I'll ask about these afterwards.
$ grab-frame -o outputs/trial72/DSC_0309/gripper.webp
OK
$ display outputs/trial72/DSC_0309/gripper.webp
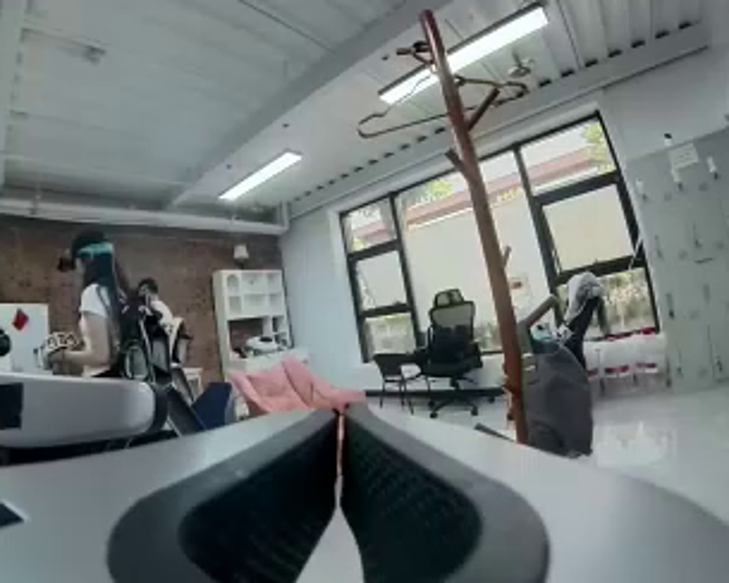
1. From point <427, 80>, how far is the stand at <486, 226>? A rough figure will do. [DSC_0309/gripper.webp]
about 6 feet
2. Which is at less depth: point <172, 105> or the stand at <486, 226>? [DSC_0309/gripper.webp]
the stand at <486, 226>
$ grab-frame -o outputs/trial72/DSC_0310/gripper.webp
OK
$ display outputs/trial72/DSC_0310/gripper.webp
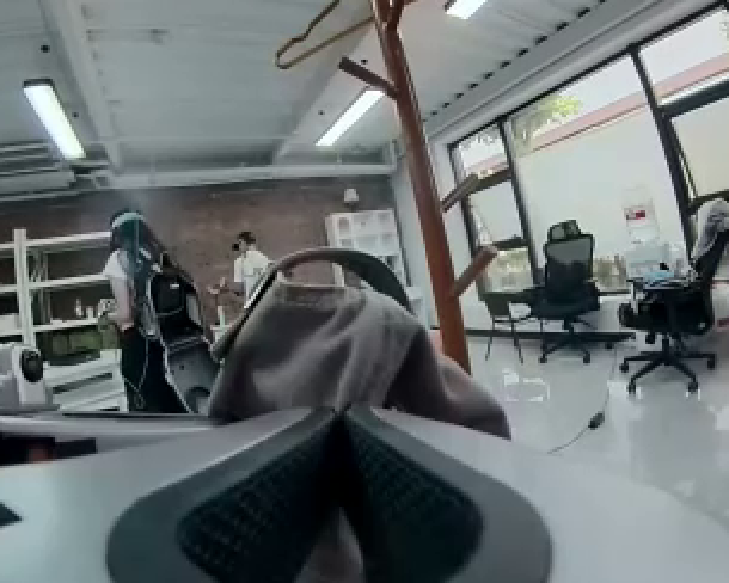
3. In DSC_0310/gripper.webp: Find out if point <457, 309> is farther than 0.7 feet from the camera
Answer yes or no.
yes
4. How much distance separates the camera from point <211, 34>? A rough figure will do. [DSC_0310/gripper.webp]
about 7 feet
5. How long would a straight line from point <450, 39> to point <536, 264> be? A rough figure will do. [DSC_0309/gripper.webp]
about 8 feet
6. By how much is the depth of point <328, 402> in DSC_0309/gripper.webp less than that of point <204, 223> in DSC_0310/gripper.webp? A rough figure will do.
5 feet
